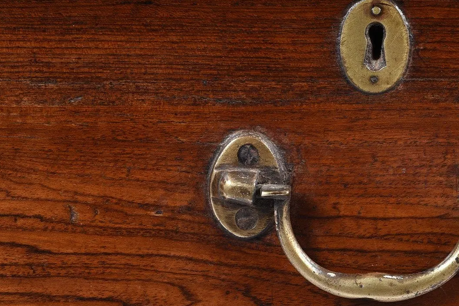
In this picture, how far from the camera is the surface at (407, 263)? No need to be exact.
22 inches
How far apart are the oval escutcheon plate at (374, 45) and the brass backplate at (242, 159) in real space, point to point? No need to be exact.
3 inches
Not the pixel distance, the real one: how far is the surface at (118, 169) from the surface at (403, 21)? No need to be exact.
5 inches
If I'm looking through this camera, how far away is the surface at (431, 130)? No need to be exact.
22 inches
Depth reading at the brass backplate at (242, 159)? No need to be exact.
22 inches
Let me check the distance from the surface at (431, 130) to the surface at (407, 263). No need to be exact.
2 inches
